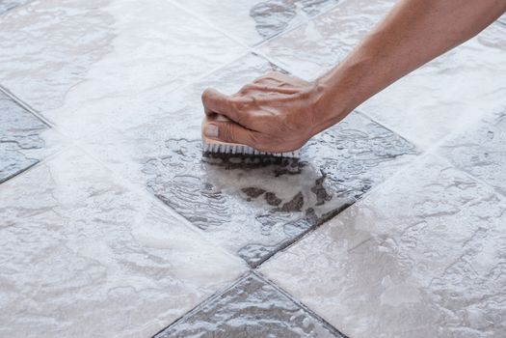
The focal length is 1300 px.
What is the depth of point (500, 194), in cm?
169.2
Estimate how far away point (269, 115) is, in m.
1.702
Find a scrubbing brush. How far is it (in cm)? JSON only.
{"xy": [235, 147], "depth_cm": 173.3}
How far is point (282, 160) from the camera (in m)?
1.736
